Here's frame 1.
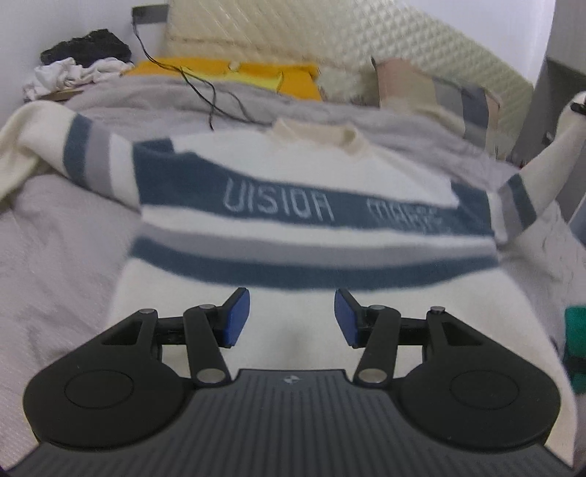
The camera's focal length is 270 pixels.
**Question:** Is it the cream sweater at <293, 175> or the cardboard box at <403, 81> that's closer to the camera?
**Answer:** The cream sweater

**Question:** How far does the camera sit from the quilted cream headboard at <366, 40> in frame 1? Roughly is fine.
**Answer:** 33 inches

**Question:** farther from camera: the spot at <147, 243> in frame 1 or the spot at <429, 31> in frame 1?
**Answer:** The spot at <429, 31> in frame 1

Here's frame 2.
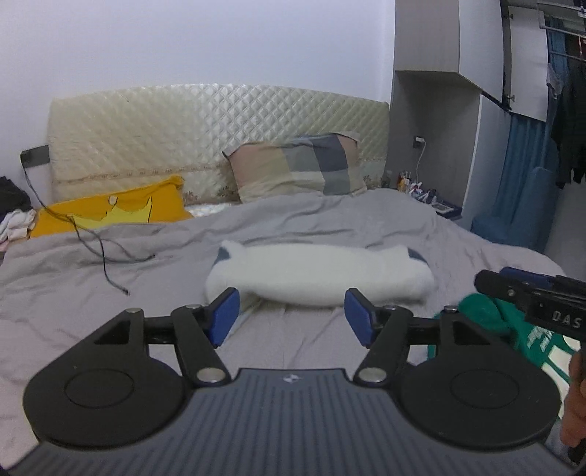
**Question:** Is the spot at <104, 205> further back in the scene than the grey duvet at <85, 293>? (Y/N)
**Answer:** Y

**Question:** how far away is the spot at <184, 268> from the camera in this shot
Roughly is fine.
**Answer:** 25 inches

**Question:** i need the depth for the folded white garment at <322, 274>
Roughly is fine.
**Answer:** 22 inches

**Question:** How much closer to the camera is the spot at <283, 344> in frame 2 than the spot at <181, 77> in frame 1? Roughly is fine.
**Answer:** 6 inches

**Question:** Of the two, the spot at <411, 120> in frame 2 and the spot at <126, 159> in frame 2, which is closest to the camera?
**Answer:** The spot at <126, 159> in frame 2

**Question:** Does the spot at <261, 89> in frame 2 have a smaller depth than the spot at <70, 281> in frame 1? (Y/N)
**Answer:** N

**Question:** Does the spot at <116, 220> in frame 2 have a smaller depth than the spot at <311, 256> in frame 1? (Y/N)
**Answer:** N

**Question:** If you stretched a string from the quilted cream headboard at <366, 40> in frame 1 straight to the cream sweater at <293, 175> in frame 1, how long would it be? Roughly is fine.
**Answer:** 33 inches

